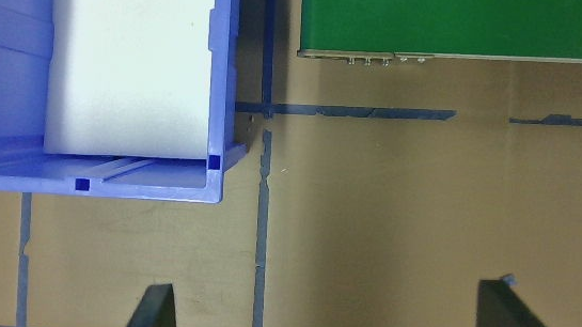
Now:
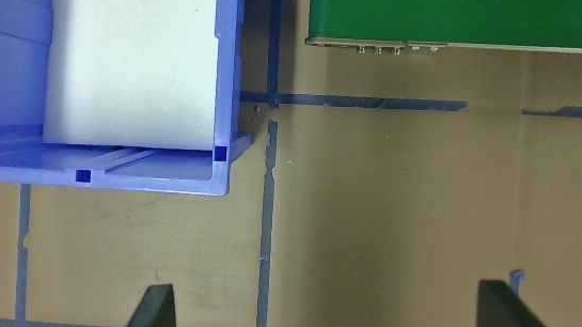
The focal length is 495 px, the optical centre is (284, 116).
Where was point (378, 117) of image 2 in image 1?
[369, 125]
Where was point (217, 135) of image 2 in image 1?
[211, 144]
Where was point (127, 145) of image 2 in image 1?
[126, 155]
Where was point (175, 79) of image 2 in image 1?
[172, 91]
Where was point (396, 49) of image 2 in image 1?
[385, 61]
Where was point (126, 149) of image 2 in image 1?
[125, 158]
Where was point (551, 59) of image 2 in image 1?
[537, 68]
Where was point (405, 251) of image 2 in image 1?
[397, 257]
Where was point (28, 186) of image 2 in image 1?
[29, 195]
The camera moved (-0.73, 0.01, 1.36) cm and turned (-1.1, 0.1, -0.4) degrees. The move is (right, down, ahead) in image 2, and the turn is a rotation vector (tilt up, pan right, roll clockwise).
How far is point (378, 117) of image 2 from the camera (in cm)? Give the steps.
In image 1: (369, 125)
Lens distortion: small
Corrected for the turn = (369, 125) rotated by (1.1, -0.1, 0.4) degrees = (368, 116)
Shift in x = 368 - 378 = -10 px
Pixels from centre = 368 - 284 = 84 px
Depth = (focal length * move right - pixels from centre * move ahead) / shift = (495 * (-0.73) - 84 * 1.36) / (-10) = (-361.35 - 114.24) / (-10) = -475.59 / (-10) = 47.6 cm
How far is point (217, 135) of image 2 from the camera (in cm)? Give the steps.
In image 1: (211, 144)
Lens distortion: small
Corrected for the turn = (211, 144) rotated by (1.1, -0.1, 0.4) degrees = (210, 134)
Shift in x = 210 - 217 = -7 px, too small to triangulate
Depth: about 34.0 cm
